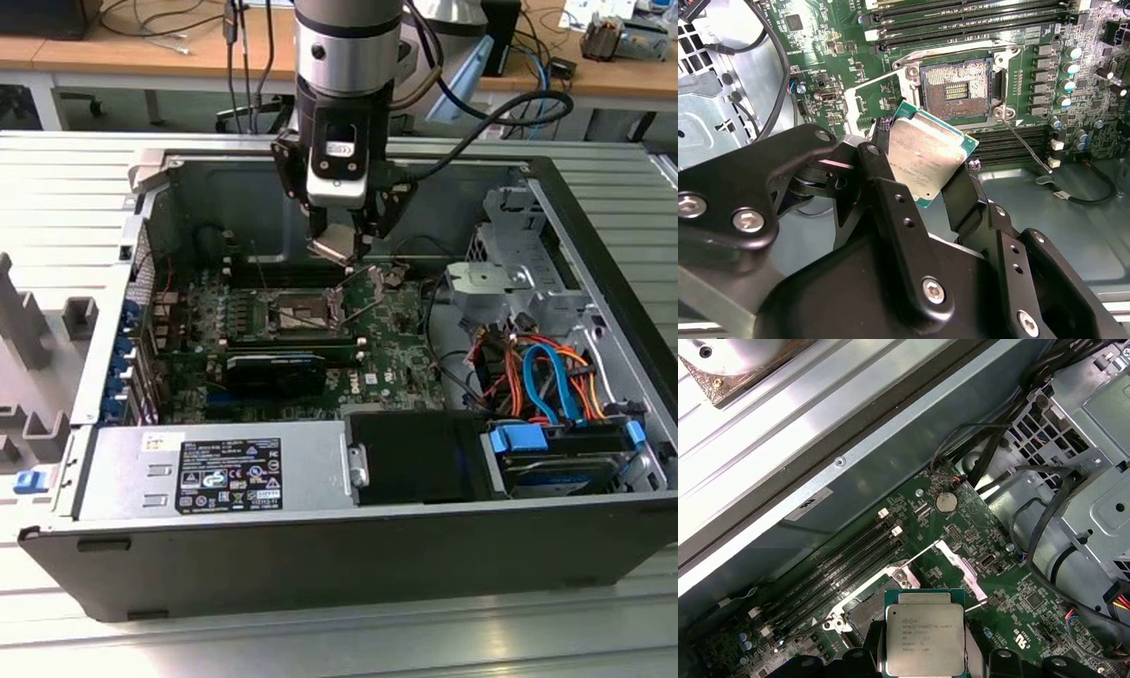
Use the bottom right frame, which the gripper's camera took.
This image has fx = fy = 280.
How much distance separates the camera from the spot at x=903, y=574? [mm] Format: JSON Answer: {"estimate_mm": 263}
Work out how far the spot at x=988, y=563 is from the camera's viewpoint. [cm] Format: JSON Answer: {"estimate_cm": 25.8}
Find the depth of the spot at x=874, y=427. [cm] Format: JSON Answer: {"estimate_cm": 12.8}
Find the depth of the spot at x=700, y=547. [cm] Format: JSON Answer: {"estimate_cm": 12.2}
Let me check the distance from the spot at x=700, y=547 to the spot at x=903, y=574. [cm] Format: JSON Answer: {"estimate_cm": 17.2}
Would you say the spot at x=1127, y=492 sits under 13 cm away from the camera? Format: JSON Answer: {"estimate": false}
